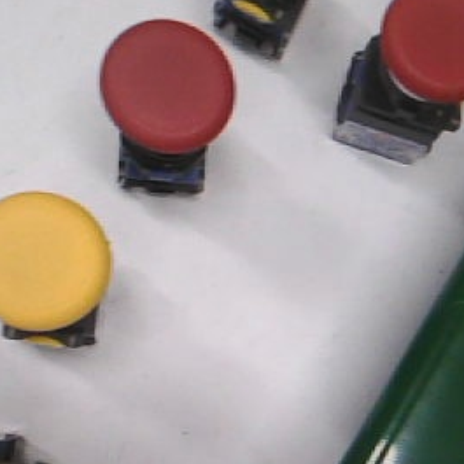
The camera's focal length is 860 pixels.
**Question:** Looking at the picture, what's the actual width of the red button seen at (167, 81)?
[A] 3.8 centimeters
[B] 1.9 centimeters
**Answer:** A

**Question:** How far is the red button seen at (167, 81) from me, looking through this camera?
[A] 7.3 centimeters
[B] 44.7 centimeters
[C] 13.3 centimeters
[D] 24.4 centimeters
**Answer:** D

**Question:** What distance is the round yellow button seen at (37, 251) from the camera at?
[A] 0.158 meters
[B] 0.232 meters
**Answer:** B

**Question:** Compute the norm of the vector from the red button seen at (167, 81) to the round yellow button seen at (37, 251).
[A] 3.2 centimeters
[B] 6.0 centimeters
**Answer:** B

